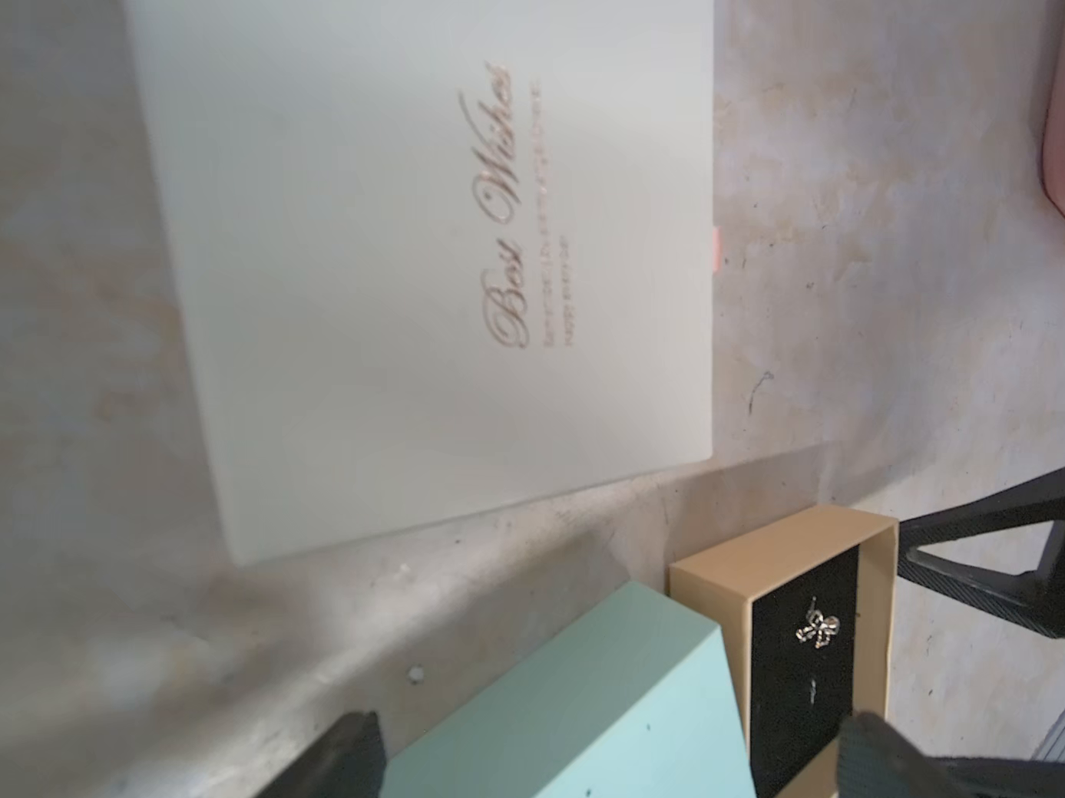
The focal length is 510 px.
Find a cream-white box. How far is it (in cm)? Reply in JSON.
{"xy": [400, 230], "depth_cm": 7.4}
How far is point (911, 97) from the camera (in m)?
0.215
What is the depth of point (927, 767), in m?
0.077
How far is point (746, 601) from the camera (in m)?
0.142
